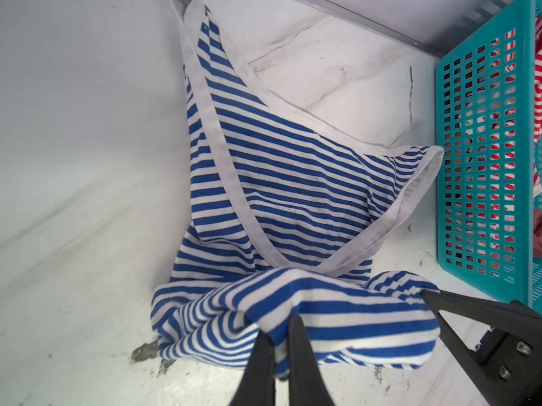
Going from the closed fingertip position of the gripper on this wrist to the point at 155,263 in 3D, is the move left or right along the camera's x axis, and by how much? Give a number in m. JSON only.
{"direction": "left", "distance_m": 0.087}

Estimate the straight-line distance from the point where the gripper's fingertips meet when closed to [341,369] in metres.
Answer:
0.206

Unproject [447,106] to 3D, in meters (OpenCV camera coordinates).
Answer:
(0.234, -0.119, 0.284)

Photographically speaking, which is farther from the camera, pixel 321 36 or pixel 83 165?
pixel 321 36

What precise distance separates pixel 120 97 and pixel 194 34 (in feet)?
0.227

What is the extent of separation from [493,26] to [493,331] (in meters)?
0.290

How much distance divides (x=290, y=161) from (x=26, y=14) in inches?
7.29

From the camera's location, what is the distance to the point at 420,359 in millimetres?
105

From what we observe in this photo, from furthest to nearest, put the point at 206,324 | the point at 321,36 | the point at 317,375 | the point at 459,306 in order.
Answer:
1. the point at 321,36
2. the point at 459,306
3. the point at 206,324
4. the point at 317,375

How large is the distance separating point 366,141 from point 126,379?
0.287m

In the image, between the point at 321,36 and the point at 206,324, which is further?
the point at 321,36

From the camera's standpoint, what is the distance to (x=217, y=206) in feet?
0.577

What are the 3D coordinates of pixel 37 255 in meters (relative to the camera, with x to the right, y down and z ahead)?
(-0.136, 0.029, 0.142)

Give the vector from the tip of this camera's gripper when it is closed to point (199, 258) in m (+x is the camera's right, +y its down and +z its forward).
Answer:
(-0.059, -0.010, 0.078)

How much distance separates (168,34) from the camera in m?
0.167

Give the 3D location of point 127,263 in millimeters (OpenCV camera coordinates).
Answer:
(-96, 38, 161)

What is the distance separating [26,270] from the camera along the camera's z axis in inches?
5.53

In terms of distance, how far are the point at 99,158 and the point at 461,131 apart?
373 mm

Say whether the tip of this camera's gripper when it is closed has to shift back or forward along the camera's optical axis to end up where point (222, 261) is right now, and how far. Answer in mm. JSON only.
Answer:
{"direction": "forward", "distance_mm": 81}

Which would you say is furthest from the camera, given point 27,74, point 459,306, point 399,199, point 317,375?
point 399,199

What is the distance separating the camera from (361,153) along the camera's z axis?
0.248m

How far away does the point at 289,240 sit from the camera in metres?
0.209

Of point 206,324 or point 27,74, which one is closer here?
point 206,324

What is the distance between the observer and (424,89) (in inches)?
11.62

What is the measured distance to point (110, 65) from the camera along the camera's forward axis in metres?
0.154

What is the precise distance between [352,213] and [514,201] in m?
0.171

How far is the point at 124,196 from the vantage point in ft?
0.521
